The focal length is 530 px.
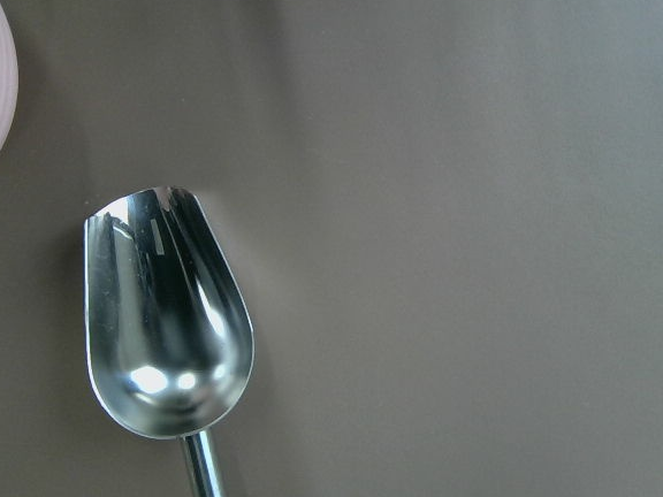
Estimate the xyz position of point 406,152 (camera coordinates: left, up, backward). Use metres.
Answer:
(-0.048, 0.061, -0.337)

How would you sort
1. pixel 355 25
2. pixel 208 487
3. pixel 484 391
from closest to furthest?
pixel 208 487, pixel 355 25, pixel 484 391

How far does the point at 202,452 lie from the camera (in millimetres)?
311

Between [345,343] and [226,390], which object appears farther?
[345,343]

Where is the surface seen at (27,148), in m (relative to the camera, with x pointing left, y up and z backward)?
(0.192, 0.063, -0.337)

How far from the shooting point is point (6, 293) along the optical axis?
0.346 m

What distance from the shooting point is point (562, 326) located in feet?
1.141

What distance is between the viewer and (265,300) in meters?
0.347

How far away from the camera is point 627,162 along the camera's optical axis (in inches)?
13.28

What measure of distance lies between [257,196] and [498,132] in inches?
6.27

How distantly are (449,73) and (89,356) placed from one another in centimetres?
27.7

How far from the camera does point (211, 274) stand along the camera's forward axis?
31.9 centimetres

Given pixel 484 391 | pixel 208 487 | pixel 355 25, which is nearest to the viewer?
pixel 208 487

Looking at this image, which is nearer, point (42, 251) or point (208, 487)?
point (208, 487)

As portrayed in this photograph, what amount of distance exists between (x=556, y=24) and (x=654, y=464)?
29.8cm

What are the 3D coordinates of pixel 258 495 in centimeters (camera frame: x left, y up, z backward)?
(4.9, -16.5, -35.9)

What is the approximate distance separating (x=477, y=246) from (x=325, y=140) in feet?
0.391

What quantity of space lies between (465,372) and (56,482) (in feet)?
0.919

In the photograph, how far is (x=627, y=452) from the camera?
0.356m

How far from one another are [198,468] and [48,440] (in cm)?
11.8

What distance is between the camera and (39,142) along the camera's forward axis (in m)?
0.337

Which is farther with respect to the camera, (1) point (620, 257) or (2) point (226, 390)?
(1) point (620, 257)

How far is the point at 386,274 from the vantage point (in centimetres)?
34.5
